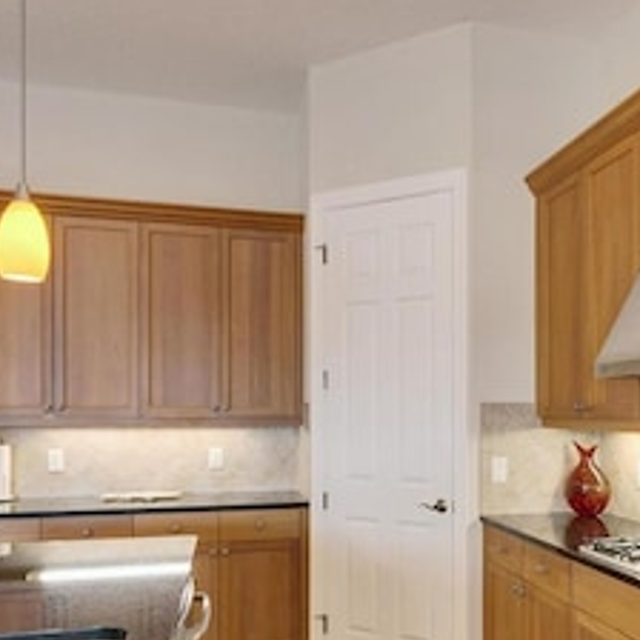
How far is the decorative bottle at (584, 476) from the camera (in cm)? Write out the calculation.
Edge pixels: (595, 444), (583, 518)
True size ≈ 34.1 cm
Size in pixels = √((595 − 583)² + (518 − 444)²) = 75 px
Focal length ≈ 780 px
Depth = focal length × true size / size in pixels = 780 × 34.1 / 75 = 354.6 cm
